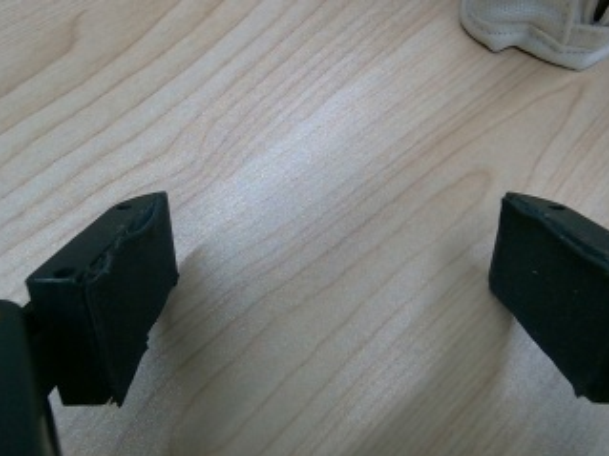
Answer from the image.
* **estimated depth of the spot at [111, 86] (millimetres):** 125
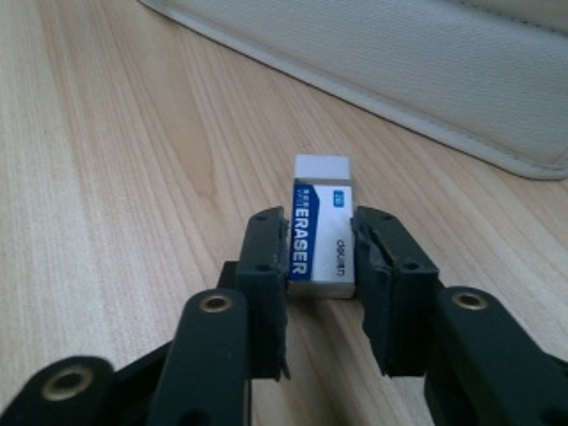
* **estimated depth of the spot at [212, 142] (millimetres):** 138
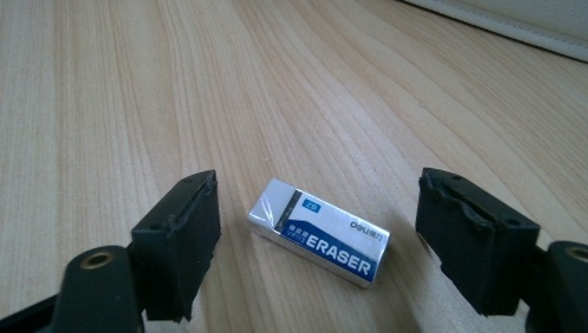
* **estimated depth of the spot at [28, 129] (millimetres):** 123
